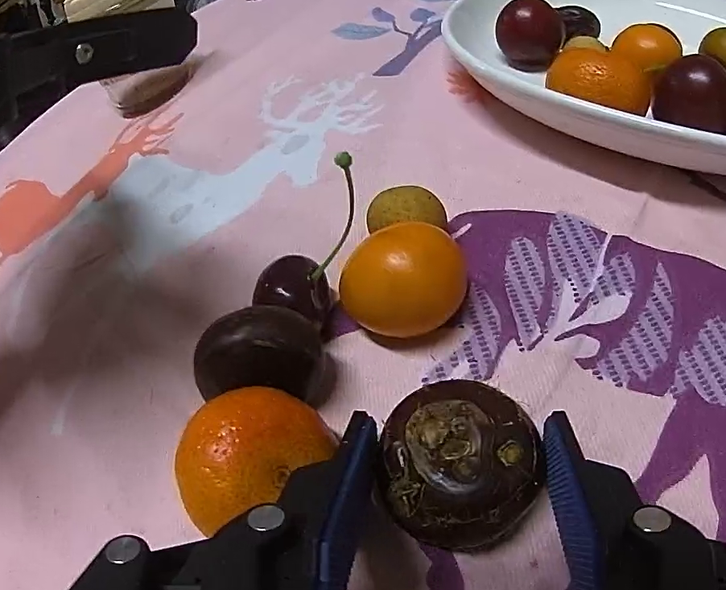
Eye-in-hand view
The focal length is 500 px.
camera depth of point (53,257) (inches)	9.4
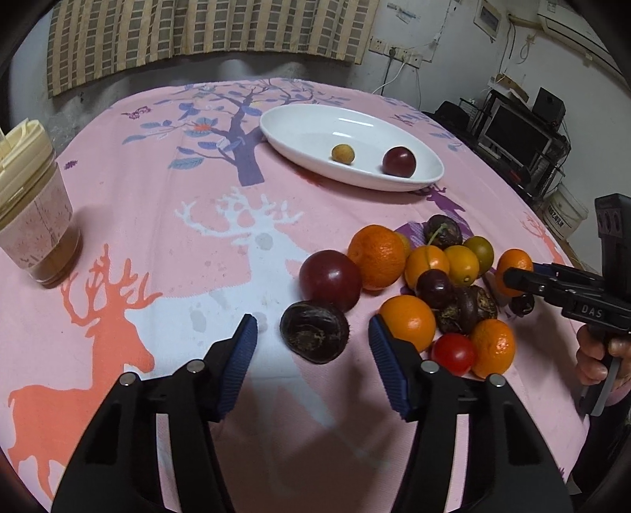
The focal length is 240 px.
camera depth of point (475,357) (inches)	4.8
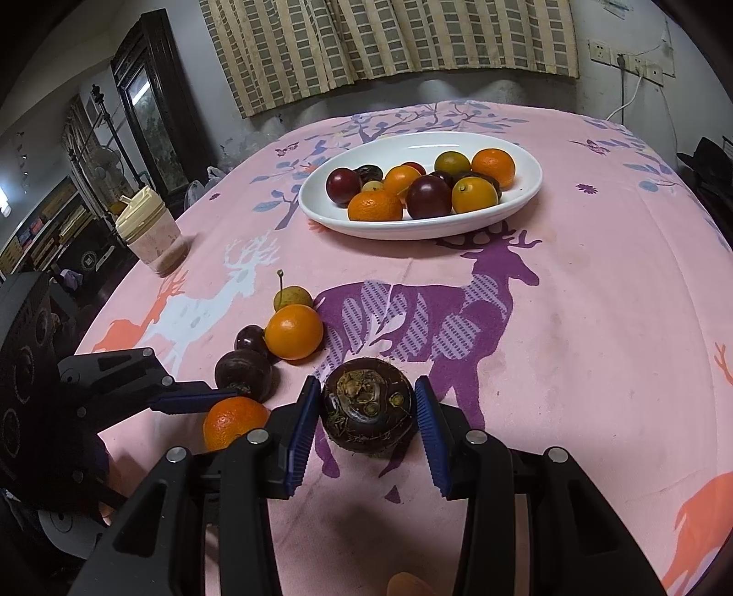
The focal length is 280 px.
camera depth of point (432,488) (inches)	4.4
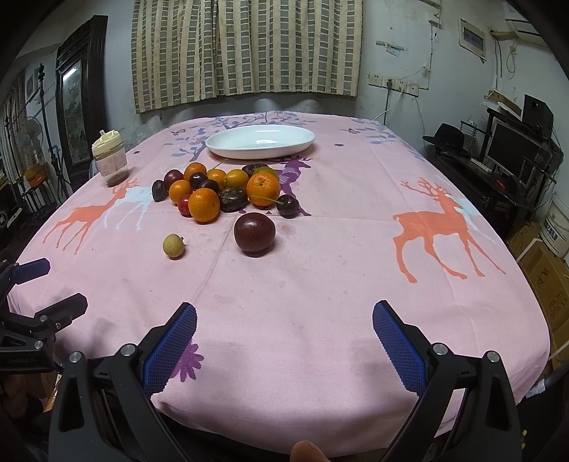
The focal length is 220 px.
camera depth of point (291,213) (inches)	10.4
